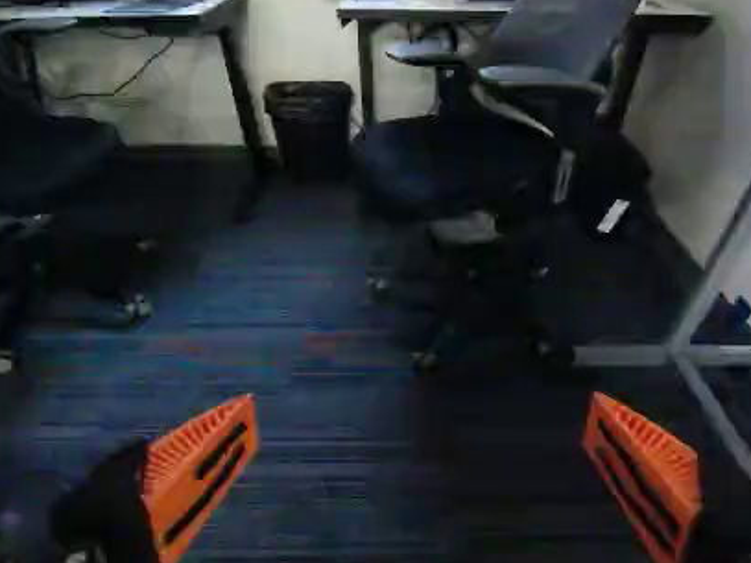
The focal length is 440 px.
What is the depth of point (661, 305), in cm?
150.1
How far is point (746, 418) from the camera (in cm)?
114.7
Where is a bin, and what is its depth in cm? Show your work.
Pixel: (307, 126)
Opposite edges: (309, 82), (309, 179)
Apparent size = 179 - 82 = 97 px
True size ~ 42.5 cm
Depth = focal length * true size / apparent size = 440 * 42.5 / 97 = 192.8 cm
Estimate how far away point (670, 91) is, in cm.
168.2
